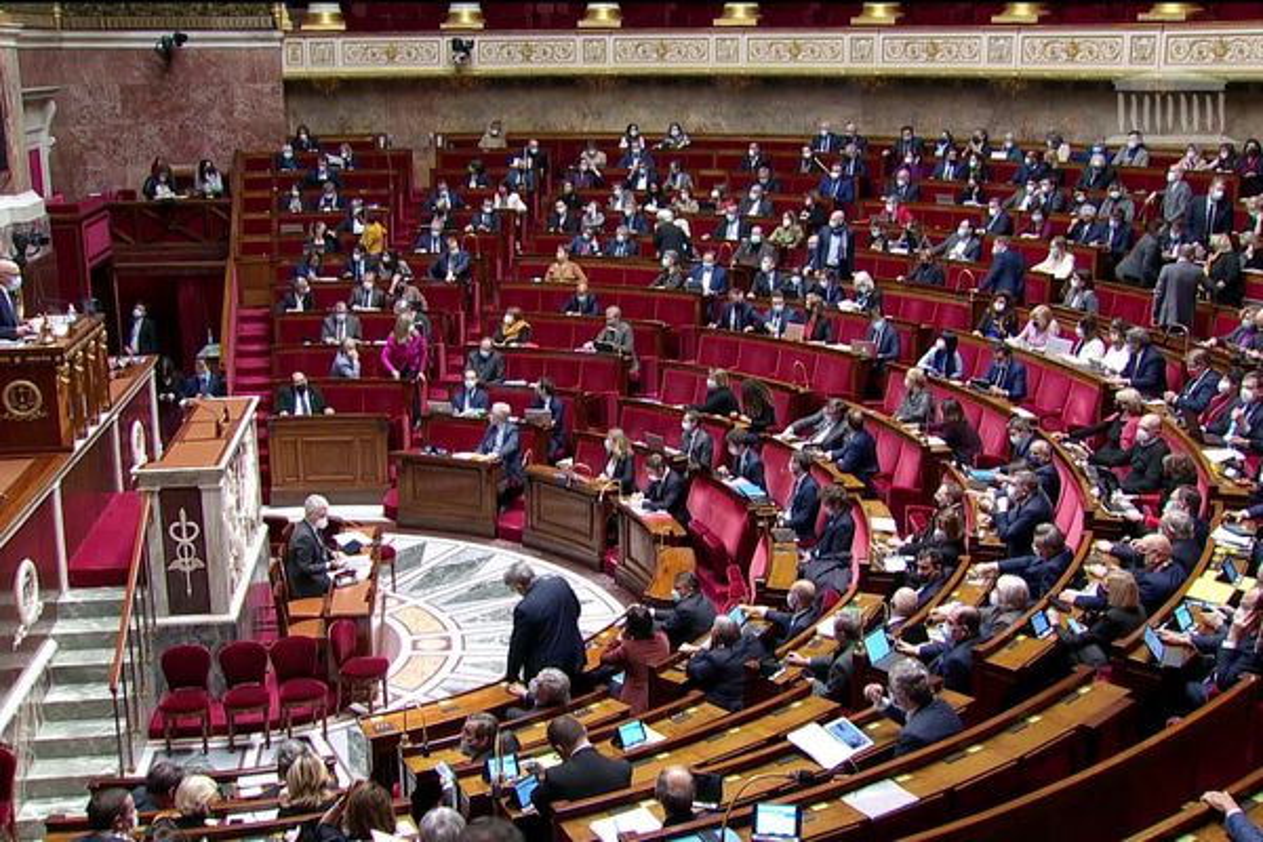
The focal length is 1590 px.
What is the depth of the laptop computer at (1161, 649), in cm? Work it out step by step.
Opposite edges: (1143, 632), (1182, 666)
True span ≈ 19.8 cm
Apparent span = √((1182 - 1143)² + (666 - 632)²) = 52 px
Depth = focal length × true span / apparent span = 1590 × 19.8 / 52 = 605.4 cm
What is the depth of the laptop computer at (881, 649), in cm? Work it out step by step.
Opposite edges: (867, 632), (892, 667)
True span ≈ 17.9 cm
Apparent span = √((892 - 867)² + (667 - 632)²) = 43 px
Depth = focal length × true span / apparent span = 1590 × 17.9 / 43 = 661.9 cm
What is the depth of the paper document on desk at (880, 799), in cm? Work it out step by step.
Opposite edges: (842, 800), (918, 797)
True span ≈ 25.1 cm
Apparent span = √((918 - 842)² + (800 - 797)²) = 76 px
Depth = focal length × true span / apparent span = 1590 × 25.1 / 76 = 525.1 cm
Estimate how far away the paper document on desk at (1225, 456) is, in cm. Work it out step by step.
Opposite edges: (1204, 455), (1244, 455)
True span ≈ 23.1 cm
Apparent span = 1244 - 1204 = 40 px
Depth = focal length × true span / apparent span = 1590 × 23.1 / 40 = 918.2 cm
